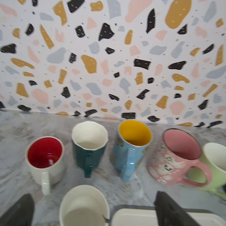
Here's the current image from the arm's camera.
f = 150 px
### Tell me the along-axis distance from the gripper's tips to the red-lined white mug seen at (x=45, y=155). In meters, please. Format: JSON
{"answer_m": 0.243}

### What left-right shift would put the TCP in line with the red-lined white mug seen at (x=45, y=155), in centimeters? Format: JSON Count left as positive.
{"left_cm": 12.4}

